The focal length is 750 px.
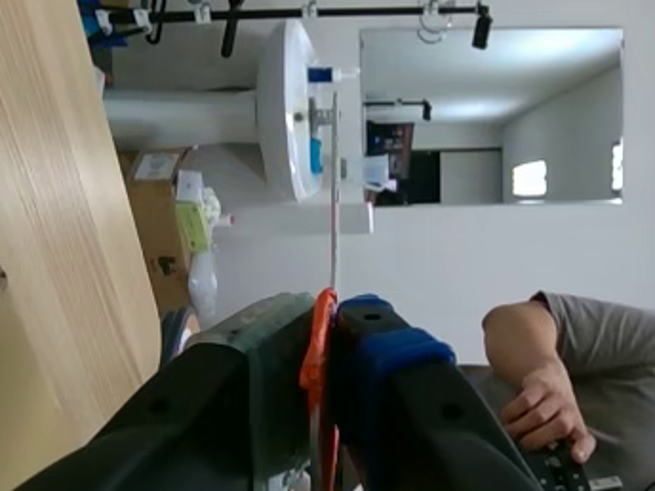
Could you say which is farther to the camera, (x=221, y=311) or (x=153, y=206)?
(x=221, y=311)

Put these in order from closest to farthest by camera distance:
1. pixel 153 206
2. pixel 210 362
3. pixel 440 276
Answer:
pixel 210 362
pixel 153 206
pixel 440 276

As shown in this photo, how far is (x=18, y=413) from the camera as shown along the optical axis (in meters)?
0.16

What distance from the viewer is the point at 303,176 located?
7.685 ft

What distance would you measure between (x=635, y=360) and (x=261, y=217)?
1.55 metres

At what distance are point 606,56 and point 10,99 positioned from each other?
7.943 feet

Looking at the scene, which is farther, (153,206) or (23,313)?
(153,206)

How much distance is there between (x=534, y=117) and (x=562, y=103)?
0.12 metres

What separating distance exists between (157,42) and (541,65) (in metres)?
1.27

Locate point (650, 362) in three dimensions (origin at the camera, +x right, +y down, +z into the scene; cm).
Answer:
(45.3, 16.4, 100.1)

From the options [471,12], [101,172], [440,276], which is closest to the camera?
[101,172]

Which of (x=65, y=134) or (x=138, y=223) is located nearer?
(x=65, y=134)

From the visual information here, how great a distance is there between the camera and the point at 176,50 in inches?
93.75

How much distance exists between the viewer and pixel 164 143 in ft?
7.53

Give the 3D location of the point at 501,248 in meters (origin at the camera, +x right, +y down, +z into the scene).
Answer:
(0.592, 0.011, 2.496)

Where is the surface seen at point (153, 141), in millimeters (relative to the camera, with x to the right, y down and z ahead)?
(-510, -303, 2286)

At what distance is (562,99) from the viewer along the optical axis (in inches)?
107.35

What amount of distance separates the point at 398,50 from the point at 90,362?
2.27 metres

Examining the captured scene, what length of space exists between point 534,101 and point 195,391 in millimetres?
2794

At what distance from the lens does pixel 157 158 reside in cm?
221.5

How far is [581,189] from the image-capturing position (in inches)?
104.37

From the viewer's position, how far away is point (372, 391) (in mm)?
99

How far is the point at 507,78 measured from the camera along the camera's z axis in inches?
105.65
